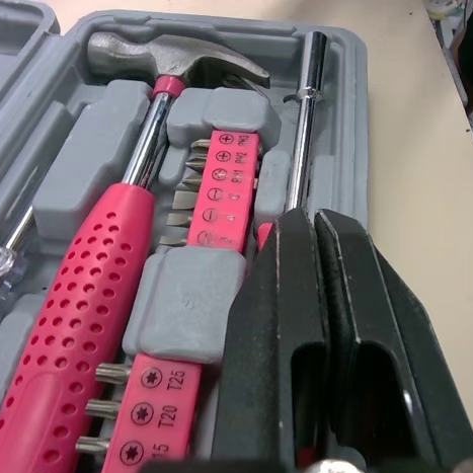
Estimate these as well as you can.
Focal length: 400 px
Input: Determine whether the pink bit strip is narrower than 3 cm.
(A) Yes
(B) No
Output: A
Input: Which is nearer in depth, the pink bit strip or the hammer?
(A) the hammer
(B) the pink bit strip
Output: B
Input: Checking: how far is the hammer from the pink bit strip?
(A) 25.1 cm
(B) 14.1 cm
(C) 7.9 cm
Output: C
